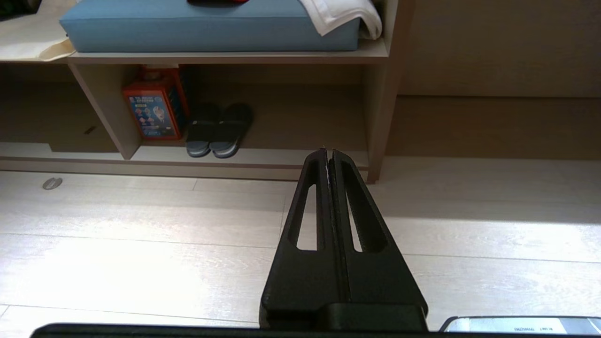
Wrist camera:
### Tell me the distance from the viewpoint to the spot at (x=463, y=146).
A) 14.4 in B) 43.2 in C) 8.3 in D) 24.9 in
B)

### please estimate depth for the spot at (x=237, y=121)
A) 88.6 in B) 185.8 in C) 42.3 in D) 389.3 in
C)

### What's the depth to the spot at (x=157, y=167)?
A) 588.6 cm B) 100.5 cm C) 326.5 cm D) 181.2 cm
B)

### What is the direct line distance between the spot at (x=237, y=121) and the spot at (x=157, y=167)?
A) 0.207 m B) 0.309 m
B)

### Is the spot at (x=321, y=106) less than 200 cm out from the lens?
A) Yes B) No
A)

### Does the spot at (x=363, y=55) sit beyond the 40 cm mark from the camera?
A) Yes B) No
A)

